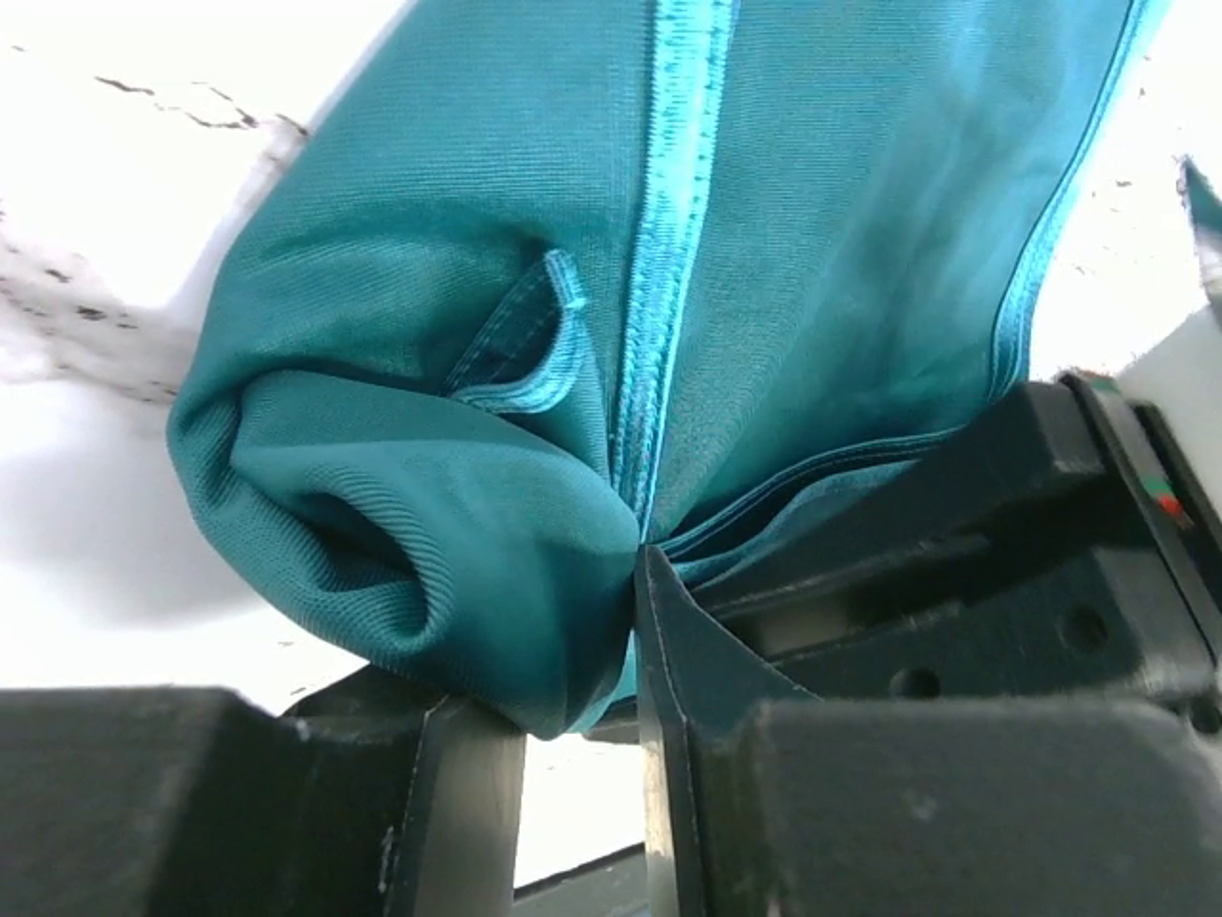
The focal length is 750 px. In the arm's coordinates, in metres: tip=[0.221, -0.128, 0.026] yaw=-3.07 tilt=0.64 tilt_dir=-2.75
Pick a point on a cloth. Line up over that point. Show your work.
Cloth: pixel (608, 277)
Where the gripper would land: (547, 522)
Error right in the image ≈ 0.013 m
Error up in the image ≈ 0.054 m
Image right, in the arm's axes = (cos(yaw), sin(yaw)) = (cos(-3.07), sin(-3.07)) = (-0.997, -0.072)
Image up, in the arm's axes = (-sin(yaw), cos(yaw)) = (0.072, -0.997)
Move = error right · image right + error up · image up = 0.013 · (-0.997, -0.072) + 0.054 · (0.072, -0.997) = (-0.009, -0.055) m
Target = tip + move = (0.221, -0.128) + (-0.009, -0.055) = (0.212, -0.183) m
Length of the move = √((-0.009)² + (-0.055)²) = 0.056 m
Lined up before moving (within 0.02 m)? 0.056 ≥ 0.02, so no
